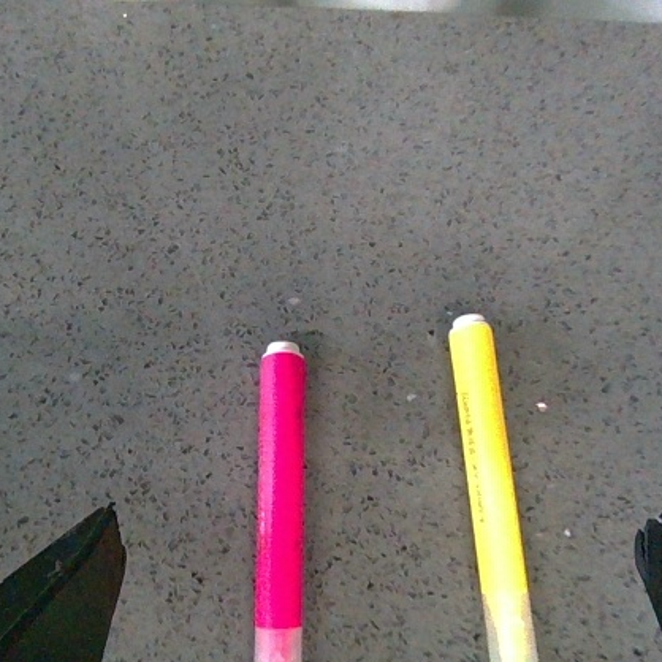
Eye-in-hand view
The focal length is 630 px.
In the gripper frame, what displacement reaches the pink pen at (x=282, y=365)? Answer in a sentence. Move 20 mm to the left, 33 mm down and 117 mm forward.
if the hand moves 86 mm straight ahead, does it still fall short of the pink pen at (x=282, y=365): Yes
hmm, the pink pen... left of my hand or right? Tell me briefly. Confirmed: left.
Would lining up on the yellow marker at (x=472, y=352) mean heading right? Yes
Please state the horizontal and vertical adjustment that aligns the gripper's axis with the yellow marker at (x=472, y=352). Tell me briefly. You'd move 46 mm to the right and 29 mm down.
